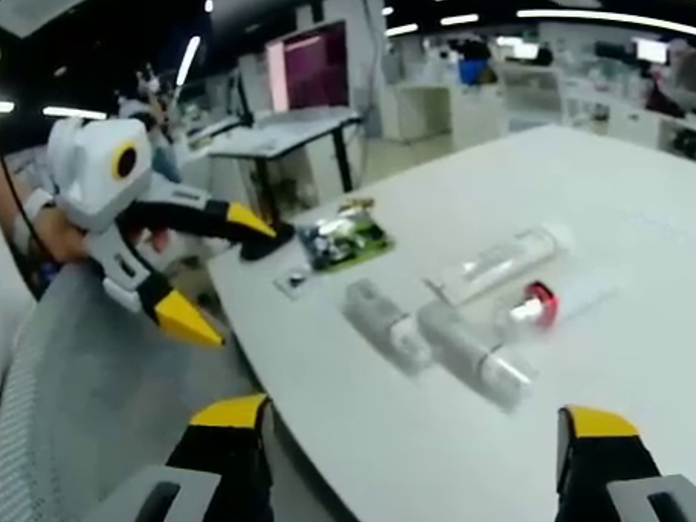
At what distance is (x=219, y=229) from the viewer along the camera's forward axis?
26.2cm

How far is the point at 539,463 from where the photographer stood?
16.4 centimetres

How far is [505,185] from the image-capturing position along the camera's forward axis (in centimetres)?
54.4

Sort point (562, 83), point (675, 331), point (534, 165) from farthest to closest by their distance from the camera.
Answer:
1. point (562, 83)
2. point (534, 165)
3. point (675, 331)

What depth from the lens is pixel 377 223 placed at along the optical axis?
0.506 m

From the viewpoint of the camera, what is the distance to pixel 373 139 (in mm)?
4046

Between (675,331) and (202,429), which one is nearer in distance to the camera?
(202,429)

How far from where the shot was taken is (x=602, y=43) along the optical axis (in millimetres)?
2662

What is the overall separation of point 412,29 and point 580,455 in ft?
17.323

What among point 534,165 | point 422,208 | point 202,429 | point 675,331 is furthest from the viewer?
point 534,165

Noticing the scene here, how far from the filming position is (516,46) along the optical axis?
137.45 inches

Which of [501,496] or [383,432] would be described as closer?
[501,496]

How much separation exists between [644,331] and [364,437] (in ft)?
0.930

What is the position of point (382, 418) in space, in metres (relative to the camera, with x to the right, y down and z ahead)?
(0.023, 0.124, 0.233)

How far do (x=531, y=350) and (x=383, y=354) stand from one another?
0.445 feet

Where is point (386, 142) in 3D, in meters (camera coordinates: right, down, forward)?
(0.447, -1.466, 3.812)

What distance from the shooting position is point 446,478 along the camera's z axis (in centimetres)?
17.9

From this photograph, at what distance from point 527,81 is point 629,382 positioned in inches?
76.19

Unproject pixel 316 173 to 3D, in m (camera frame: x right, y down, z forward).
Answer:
(-0.224, -0.590, 2.143)

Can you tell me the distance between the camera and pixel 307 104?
775 millimetres

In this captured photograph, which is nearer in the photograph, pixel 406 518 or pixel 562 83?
pixel 406 518

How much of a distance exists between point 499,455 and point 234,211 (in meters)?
0.281

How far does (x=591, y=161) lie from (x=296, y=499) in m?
0.858
